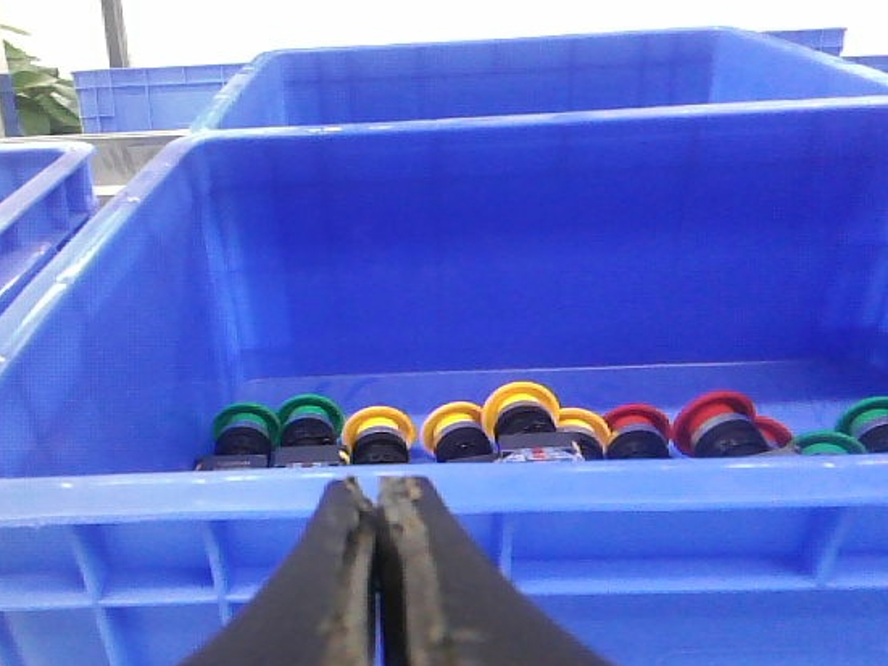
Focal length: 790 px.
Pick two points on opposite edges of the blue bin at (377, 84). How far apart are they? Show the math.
Physical size ≈ 41.7 cm
Opposite edges: (226, 88), (843, 63)
Size in the image = √((843 - 226)² + (88 - 63)²) = 618 px
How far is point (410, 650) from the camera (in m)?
0.078
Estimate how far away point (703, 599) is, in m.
0.180
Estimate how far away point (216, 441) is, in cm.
42.2
